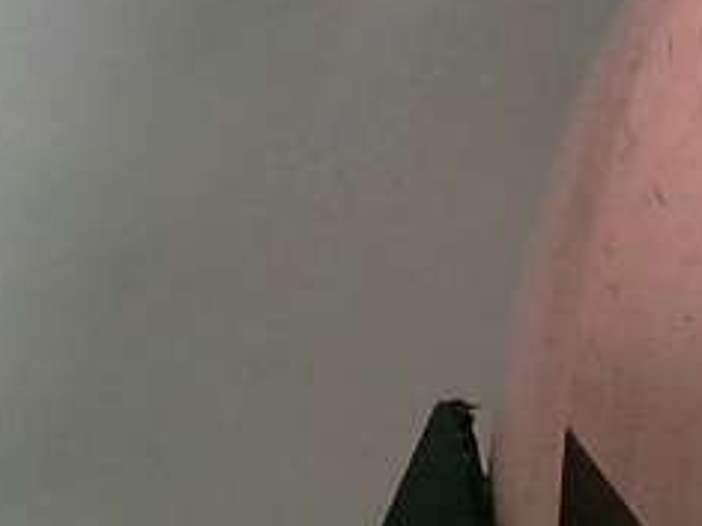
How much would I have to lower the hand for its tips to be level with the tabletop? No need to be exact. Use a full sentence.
The fingertips are 0.08 metres off the tabletop.

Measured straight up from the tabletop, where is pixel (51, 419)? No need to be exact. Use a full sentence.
Pixel (51, 419) is 0.00 metres above the tabletop.

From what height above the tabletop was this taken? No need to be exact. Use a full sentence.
The camera is 0.18 metres above the tabletop.

